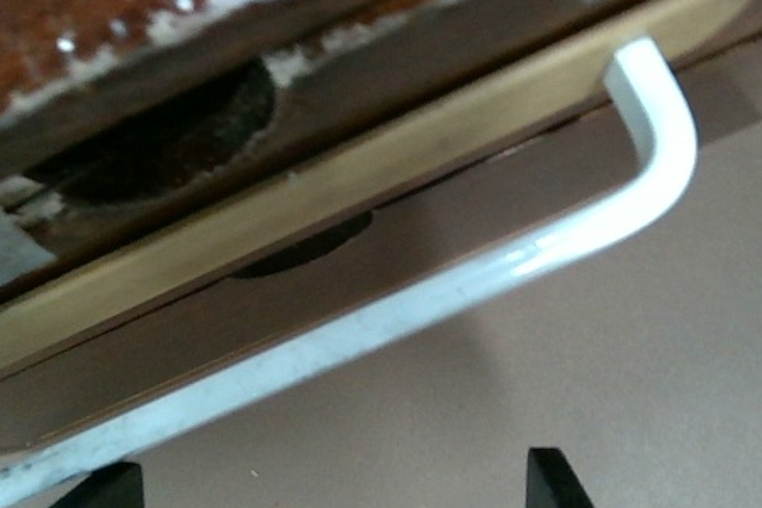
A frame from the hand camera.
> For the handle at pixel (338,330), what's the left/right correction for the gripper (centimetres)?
0.4 centimetres to the right
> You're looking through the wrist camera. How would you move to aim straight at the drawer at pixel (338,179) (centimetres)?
0.4 centimetres to the right, then 7.6 centimetres up
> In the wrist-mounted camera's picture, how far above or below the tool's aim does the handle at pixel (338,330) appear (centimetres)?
4.9 centimetres up
